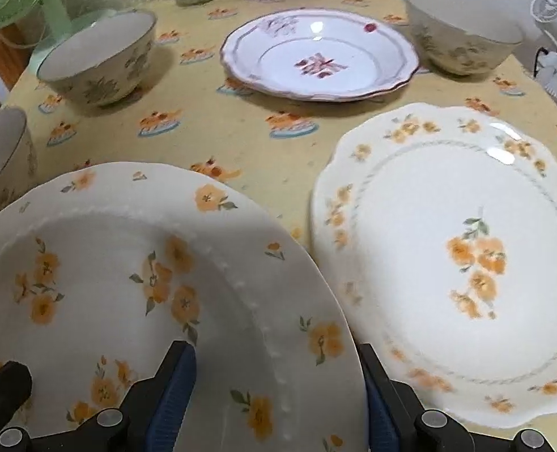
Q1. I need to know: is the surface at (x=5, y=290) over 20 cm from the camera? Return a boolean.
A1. False

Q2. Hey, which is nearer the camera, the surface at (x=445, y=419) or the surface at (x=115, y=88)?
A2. The surface at (x=445, y=419)

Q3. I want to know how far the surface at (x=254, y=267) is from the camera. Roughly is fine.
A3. 11 cm

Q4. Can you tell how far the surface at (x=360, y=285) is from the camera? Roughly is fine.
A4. 18 cm

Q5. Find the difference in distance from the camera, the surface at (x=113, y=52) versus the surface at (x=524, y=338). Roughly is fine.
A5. 15 cm

